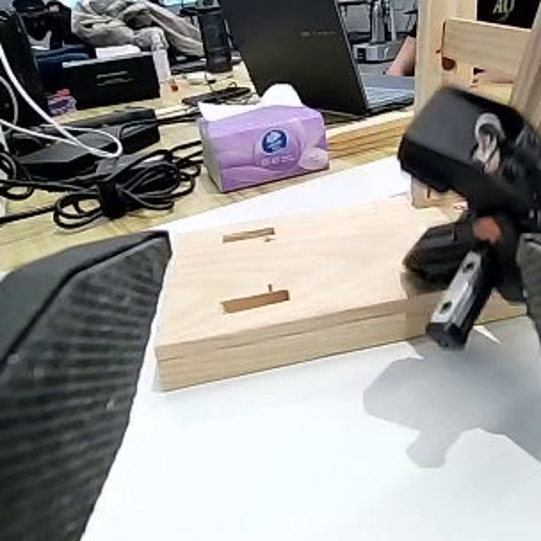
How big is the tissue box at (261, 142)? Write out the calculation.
Physical span ≈ 12.9 cm
Opposite edges: (205, 155), (325, 129)
Apparent span = √((325 − 205)² + (155 − 129)²) = 123 px
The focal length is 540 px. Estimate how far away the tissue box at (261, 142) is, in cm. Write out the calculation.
Depth = focal length × physical span / apparent span = 540 × 12.9 / 123 = 56.6 cm
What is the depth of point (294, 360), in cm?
28.1
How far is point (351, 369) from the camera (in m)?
0.28
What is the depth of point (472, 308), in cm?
20.4
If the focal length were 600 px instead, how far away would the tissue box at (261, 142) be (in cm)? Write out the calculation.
Depth = focal length × physical span / apparent span = 600 × 12.9 / 123 = 62.9 cm
